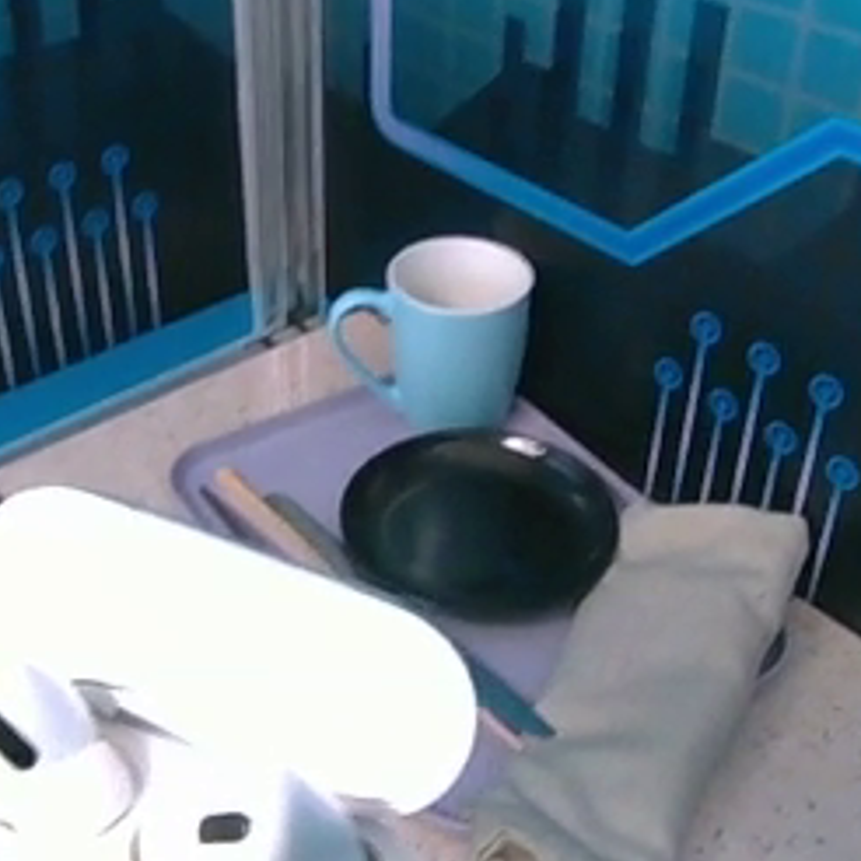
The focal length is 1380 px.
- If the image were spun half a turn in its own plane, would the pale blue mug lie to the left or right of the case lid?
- Left.
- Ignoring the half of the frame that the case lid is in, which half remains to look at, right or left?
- Right.
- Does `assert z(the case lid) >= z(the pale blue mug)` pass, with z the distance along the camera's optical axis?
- No.
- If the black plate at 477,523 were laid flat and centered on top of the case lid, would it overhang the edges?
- Yes.
